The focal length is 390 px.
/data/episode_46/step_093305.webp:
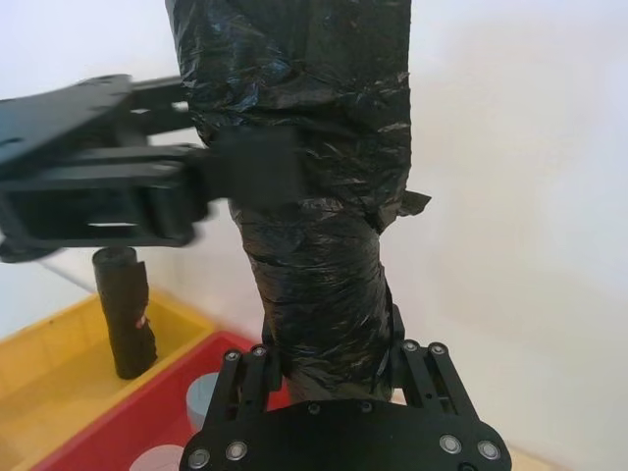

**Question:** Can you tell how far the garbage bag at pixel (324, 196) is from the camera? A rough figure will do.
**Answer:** 0.11 metres

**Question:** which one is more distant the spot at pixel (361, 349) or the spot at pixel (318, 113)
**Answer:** The spot at pixel (361, 349)

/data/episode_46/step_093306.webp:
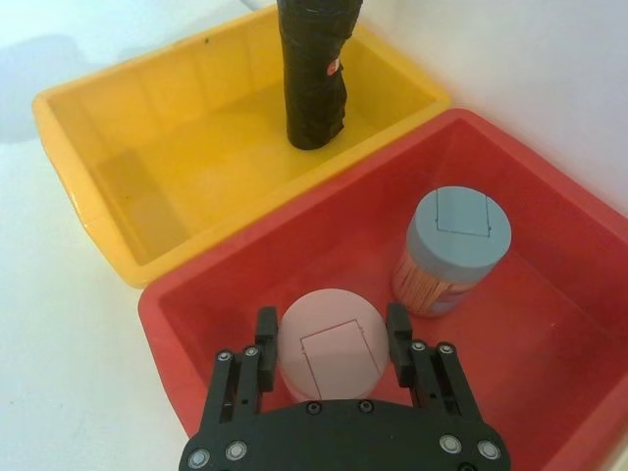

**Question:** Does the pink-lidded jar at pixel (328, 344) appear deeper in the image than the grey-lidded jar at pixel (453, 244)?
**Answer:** No

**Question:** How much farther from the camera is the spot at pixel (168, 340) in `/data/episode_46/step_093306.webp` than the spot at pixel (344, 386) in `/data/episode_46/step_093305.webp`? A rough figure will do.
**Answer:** 0.04 metres

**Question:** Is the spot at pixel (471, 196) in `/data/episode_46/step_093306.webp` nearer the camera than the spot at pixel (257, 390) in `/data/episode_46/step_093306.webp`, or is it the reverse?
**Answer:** The spot at pixel (257, 390) in `/data/episode_46/step_093306.webp`

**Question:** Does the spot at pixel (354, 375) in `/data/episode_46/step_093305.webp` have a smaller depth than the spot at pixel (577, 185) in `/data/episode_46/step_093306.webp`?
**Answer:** Yes

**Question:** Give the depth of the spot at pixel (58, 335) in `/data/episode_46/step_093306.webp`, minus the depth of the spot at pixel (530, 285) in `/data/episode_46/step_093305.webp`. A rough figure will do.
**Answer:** -0.04 metres

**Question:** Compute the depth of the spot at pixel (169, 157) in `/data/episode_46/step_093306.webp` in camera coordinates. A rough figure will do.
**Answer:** 0.33 metres

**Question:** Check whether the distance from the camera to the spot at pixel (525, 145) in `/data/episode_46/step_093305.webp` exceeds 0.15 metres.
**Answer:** Yes

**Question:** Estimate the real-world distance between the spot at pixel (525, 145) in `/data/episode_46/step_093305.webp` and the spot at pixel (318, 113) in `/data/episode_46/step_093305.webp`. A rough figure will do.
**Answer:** 0.23 metres

